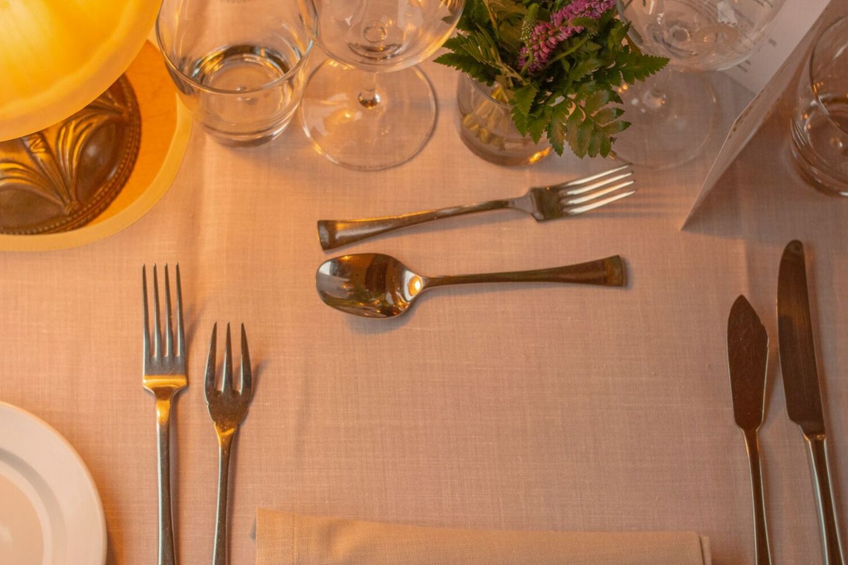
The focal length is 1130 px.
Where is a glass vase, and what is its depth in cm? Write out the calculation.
Position in the image: (494, 127)
Edges: (458, 86), (529, 163)
Size in pixels = sqrt((529 - 458)^2 + (163 - 86)^2) = 105 px
Real size: about 5.9 cm
Distance from the camera = focal length * real size / size in pixels = 1130 * 5.9 / 105 = 63.5 cm
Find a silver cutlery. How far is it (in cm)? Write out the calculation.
Position in the image: (527, 204)
Edges: (319, 236), (632, 183)
Size in pixels = sqrt((632 - 319)^2 + (236 - 183)^2) = 317 px
Real size: about 17.9 cm
Distance from the camera = focal length * real size / size in pixels = 1130 * 17.9 / 317 = 63.8 cm
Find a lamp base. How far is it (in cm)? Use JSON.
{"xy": [30, 170], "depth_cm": 62.2}
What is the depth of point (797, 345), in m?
0.602
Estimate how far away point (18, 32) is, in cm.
47.2
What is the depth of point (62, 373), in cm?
59.1
